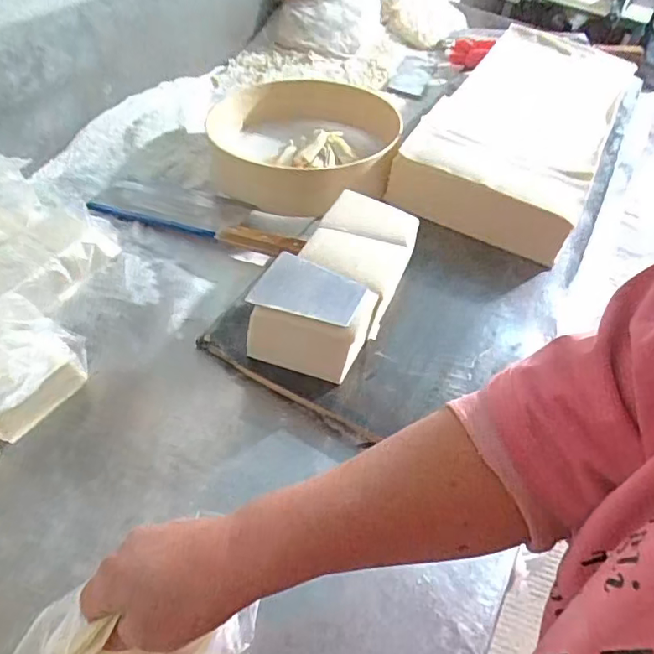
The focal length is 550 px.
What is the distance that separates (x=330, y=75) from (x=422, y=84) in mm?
211

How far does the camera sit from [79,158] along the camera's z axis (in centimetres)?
84.1

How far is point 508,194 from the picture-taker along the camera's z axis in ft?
2.43

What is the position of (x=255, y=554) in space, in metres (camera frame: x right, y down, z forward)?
(-0.037, 0.118, 0.285)

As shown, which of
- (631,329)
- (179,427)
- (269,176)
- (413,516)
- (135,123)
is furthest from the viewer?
(135,123)

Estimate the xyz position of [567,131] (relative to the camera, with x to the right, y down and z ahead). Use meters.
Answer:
(0.535, -0.436, 1.221)

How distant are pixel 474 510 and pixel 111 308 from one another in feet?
1.68

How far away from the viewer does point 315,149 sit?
0.85 meters

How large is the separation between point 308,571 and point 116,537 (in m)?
0.28

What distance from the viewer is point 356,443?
0.58 m

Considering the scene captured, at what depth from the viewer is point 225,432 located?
57.1 cm

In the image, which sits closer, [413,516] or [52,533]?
[413,516]

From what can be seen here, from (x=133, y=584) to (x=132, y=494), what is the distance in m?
0.24

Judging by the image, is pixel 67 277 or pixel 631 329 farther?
pixel 67 277

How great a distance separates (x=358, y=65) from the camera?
4.029 ft

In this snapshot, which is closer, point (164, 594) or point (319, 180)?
point (164, 594)

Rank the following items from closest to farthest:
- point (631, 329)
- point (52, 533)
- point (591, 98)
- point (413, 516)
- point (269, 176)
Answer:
point (631, 329) < point (413, 516) < point (52, 533) < point (269, 176) < point (591, 98)

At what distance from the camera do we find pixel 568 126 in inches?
47.54

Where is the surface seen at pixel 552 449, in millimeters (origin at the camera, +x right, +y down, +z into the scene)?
(112, 61, 273)

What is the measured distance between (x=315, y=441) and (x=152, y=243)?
364 millimetres

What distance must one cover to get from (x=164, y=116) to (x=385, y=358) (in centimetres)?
58.5

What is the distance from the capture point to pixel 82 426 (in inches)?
21.86

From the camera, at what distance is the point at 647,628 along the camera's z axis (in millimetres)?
190
